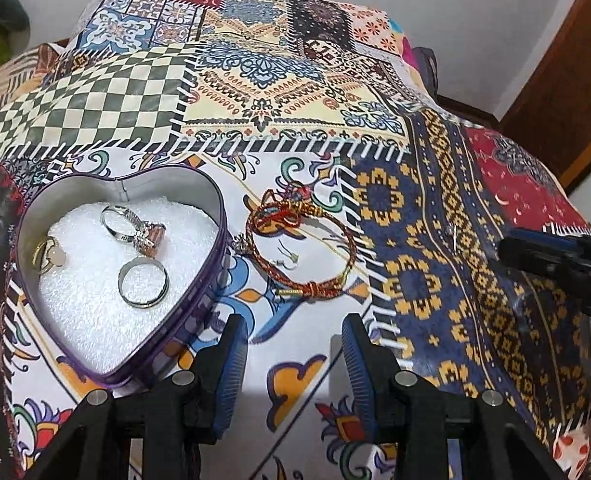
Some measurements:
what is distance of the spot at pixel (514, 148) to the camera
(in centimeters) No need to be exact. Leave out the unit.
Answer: 25
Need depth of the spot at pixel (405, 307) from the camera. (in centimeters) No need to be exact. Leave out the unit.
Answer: 15
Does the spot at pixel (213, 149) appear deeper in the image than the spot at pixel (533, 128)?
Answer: No
